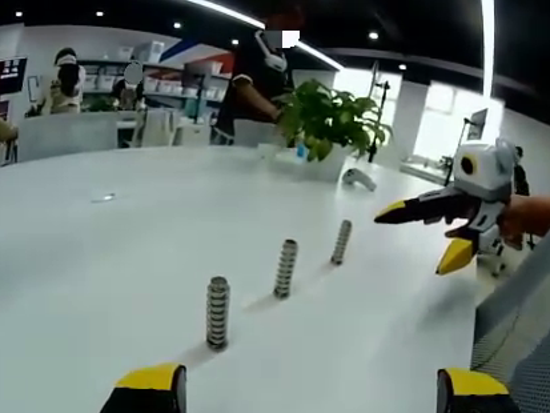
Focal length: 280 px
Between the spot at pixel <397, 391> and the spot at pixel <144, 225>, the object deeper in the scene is the spot at pixel <144, 225>.
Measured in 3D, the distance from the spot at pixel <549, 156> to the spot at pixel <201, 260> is 216.5 inches.
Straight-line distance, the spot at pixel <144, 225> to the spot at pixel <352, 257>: 11.8 inches.
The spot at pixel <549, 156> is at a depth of 119.6 inches.
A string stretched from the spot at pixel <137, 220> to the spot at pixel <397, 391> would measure 15.4 inches.
